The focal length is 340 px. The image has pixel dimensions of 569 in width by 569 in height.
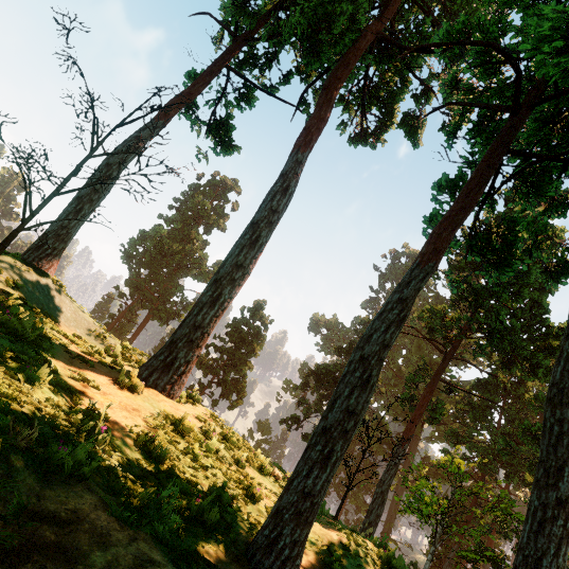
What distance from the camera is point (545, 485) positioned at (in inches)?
374

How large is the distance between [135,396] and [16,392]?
4.81 metres

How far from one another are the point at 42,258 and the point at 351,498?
206ft

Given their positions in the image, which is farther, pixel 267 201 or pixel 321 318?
pixel 321 318

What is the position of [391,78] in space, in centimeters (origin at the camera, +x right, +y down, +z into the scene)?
(703, -1340, 2288)

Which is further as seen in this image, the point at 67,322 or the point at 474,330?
the point at 474,330

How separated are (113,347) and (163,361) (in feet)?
11.9

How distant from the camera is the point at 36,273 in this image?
38.1 feet

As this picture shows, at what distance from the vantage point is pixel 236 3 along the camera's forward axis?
1682cm

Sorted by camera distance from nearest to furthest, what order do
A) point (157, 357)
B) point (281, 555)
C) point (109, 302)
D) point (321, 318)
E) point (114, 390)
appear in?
point (281, 555) → point (114, 390) → point (157, 357) → point (321, 318) → point (109, 302)

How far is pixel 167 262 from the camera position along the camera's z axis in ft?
178

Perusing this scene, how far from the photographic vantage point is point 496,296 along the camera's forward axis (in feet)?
77.1

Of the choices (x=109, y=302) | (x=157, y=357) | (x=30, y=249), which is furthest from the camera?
(x=109, y=302)

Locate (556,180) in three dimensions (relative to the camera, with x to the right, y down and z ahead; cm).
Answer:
(720, -272, 902)

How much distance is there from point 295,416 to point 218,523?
28631 mm

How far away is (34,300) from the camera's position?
35.2 ft

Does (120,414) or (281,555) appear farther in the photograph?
(120,414)

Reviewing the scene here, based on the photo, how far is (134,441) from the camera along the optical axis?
20.1ft

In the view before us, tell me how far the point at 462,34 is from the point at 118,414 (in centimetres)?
1180

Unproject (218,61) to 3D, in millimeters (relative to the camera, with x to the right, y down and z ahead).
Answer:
(-3158, -10644, 16948)

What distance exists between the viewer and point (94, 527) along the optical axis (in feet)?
9.46

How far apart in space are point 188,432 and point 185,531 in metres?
3.50

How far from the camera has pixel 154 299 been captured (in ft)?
169
